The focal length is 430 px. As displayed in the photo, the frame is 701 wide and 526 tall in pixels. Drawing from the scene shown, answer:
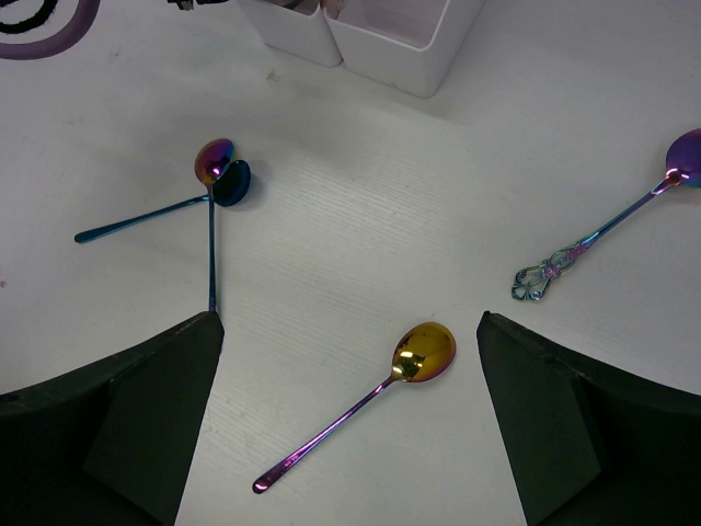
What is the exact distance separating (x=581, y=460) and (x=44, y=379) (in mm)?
489

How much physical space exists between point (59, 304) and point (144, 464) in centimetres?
41.4

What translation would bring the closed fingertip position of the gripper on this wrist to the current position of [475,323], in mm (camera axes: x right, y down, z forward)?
(101, 28, 188)

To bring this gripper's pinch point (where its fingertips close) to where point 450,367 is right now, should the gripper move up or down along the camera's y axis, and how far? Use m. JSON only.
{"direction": "down", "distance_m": 0.062}

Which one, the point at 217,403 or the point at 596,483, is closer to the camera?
the point at 596,483

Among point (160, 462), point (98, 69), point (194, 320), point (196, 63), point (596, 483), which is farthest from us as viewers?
point (98, 69)

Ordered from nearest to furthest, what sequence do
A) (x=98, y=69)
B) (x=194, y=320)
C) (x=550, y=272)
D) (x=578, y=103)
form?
(x=194, y=320), (x=550, y=272), (x=578, y=103), (x=98, y=69)

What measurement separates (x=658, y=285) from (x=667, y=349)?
4.6 cm

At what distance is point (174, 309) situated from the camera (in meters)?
0.399

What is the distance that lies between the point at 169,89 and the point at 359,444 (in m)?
0.390

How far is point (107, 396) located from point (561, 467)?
0.093 metres

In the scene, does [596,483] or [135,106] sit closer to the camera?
[596,483]

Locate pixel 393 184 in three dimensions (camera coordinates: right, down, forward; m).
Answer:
(0.040, -0.066, 0.371)

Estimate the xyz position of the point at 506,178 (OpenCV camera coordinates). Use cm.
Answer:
(13.0, -6.8, 35.0)

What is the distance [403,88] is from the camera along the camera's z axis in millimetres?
377

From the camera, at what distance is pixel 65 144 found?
1.518 ft

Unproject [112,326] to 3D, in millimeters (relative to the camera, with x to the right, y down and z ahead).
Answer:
(-225, 62, 412)

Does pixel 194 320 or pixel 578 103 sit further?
pixel 578 103

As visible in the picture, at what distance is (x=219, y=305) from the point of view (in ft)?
1.278

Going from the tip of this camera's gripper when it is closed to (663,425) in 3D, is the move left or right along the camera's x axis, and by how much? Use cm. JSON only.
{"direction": "right", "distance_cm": 4.4}

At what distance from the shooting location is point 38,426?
0.064 metres

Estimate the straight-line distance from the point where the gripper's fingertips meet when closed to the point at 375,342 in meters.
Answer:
0.210

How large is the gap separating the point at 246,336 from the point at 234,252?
77mm

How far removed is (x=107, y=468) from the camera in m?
0.082

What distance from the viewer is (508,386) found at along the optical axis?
119mm

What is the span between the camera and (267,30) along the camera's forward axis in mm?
394

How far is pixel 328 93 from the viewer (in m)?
0.400
